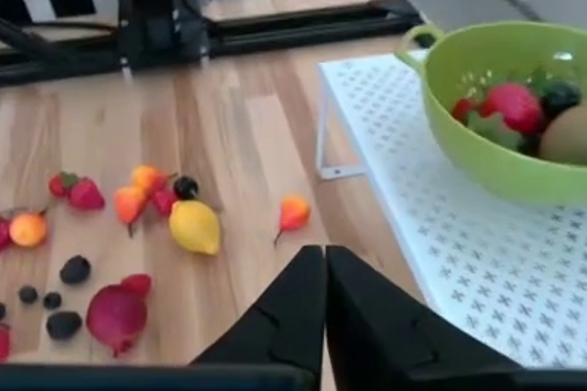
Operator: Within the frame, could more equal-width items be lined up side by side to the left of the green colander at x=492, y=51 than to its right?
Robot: yes
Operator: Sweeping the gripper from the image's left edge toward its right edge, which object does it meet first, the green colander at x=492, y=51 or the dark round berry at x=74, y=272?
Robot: the dark round berry
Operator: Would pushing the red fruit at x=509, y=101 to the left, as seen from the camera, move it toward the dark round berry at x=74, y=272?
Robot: yes
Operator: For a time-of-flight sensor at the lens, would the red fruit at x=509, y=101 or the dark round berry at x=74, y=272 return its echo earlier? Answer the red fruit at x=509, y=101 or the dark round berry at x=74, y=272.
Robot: the red fruit
